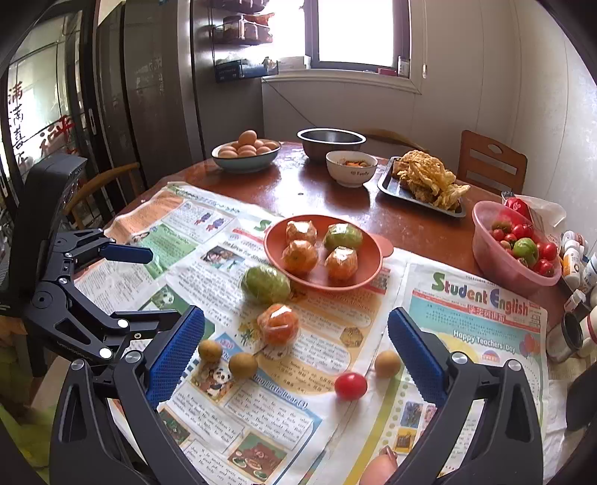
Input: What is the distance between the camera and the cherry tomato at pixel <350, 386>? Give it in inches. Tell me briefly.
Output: In camera coordinates, the cherry tomato at pixel <350, 386> has a depth of 6.2 in.
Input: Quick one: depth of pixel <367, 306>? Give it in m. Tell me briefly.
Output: The depth of pixel <367, 306> is 0.248 m.
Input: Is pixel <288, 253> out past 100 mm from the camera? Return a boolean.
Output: true
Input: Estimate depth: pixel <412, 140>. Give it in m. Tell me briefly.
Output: Pixel <412, 140> lies at roughly 1.048 m from the camera.
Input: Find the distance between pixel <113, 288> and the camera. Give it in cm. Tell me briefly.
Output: From the viewpoint of this photo, pixel <113, 288> is 26.0 cm away.
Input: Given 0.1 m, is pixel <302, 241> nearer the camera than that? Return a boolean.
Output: false
